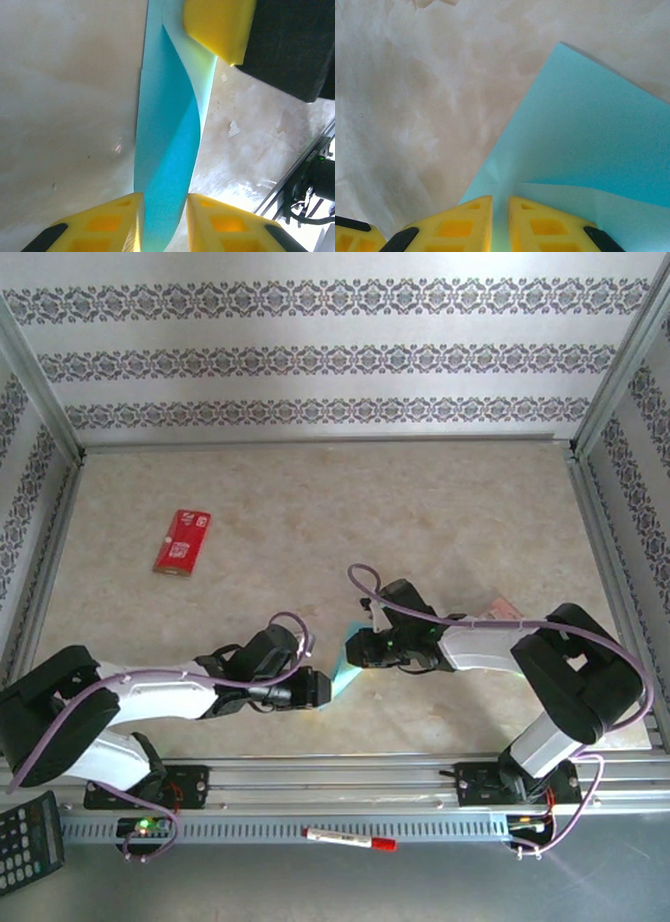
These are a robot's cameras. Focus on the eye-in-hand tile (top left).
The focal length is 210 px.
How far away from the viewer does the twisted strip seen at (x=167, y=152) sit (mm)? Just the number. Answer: 98
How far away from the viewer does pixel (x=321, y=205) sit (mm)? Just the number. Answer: 400
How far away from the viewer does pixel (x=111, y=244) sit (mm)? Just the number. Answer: 56
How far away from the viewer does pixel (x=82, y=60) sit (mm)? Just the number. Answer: 79
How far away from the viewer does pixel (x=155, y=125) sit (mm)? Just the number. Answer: 98
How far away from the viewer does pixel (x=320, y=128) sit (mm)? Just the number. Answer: 360
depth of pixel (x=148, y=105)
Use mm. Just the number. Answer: 98
